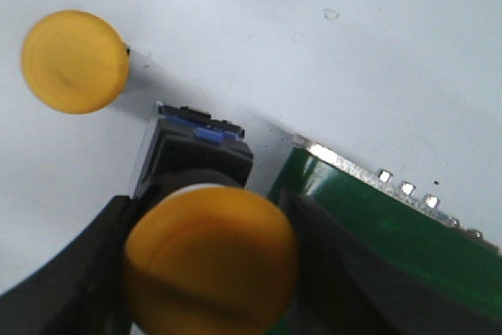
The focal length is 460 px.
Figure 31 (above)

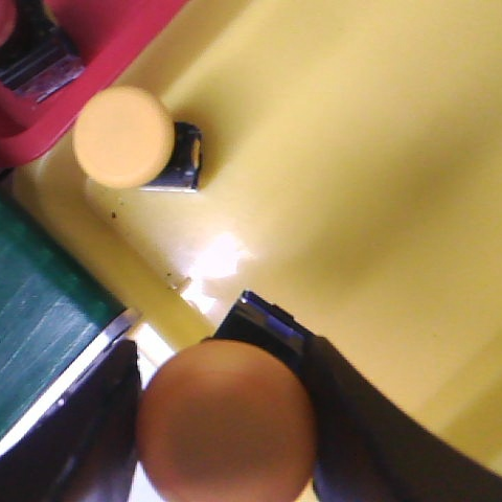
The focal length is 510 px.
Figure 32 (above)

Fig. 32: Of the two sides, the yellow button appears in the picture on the left.
